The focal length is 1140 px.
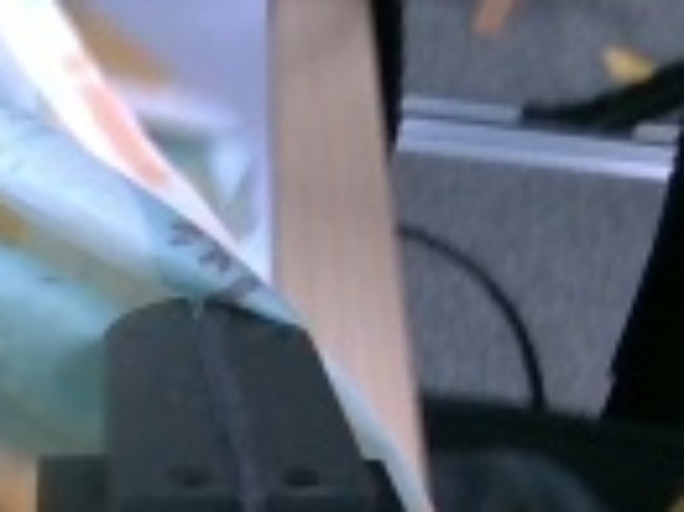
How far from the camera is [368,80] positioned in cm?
26.7

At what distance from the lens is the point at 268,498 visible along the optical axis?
8.0cm

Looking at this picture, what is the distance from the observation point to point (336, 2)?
0.281m

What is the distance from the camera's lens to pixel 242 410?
0.302ft

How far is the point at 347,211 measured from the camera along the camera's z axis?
9.34 inches

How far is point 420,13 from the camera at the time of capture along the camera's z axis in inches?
58.45
